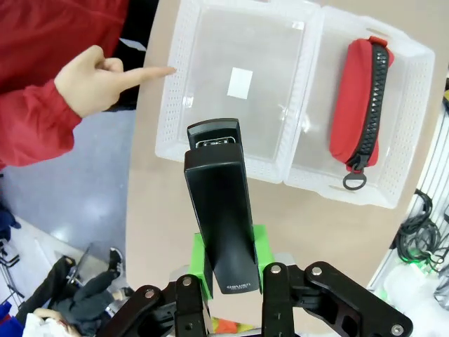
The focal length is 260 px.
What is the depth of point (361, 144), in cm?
33.5
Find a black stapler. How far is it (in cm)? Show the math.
Location: (221, 211)
Opposite edges: (194, 210), (249, 203)
Size in pixels = sqrt((249 - 194)^2 + (210 - 203)^2) = 55 px
Physical size ≈ 2.5 cm
Depth = focal length * physical size / size in pixels = 260 * 2.5 / 55 = 11.8 cm
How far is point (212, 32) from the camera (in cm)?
40.5
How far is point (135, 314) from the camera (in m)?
0.086
